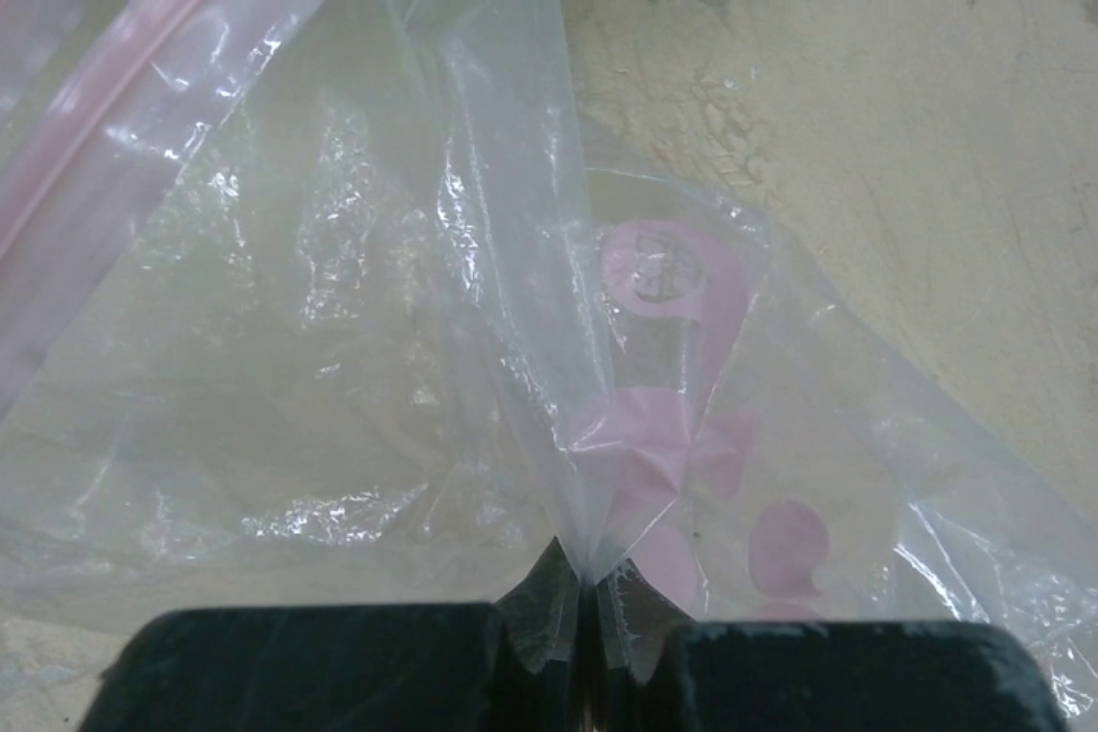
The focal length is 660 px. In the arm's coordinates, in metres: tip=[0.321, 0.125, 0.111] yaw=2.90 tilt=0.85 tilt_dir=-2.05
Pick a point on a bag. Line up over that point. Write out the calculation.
Bag: at (418, 342)
Spot straight below the gripper: (518, 496)
Gap right in the picture ≈ -0.036 m
Gap up in the picture ≈ 0.056 m
Picture right, in the arm's axes = (cos(yaw), sin(yaw)) = (cos(2.90), sin(2.90)) = (-0.971, 0.239)
Picture up, in the arm's axes = (-sin(yaw), cos(yaw)) = (-0.239, -0.971)
Move = gap right * picture right + gap up * picture up = -0.036 * (-0.971, 0.239) + 0.056 * (-0.239, -0.971) = (0.022, -0.063) m
Goal = tip + move = (0.321, 0.125) + (0.022, -0.063) = (0.343, 0.062) m
Length of the move = sqrt(0.022^2 + (-0.063)^2) = 0.067 m
Lined up to begin with (within 0.02 m)? 0.067 >= 0.02, so no
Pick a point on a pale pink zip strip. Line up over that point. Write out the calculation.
Pale pink zip strip: at (166, 72)
Spot straight below the gripper: (518, 496)
Gap right in the picture ≈ -0.123 m
Gap up in the picture ≈ 0.148 m
Picture right, in the arm's axes = (cos(yaw), sin(yaw)) = (cos(2.90), sin(2.90)) = (-0.971, 0.239)
Picture up, in the arm's axes = (-sin(yaw), cos(yaw)) = (-0.239, -0.971)
Move = gap right * picture right + gap up * picture up = -0.123 * (-0.971, 0.239) + 0.148 * (-0.239, -0.971) = (0.084, -0.173) m
Goal = tip + move = (0.321, 0.125) + (0.084, -0.173) = (0.405, -0.048) m
Length of the move = sqrt(0.084^2 + (-0.173)^2) = 0.192 m
Lined up to begin with (within 0.02 m)? 0.192 >= 0.02, so no
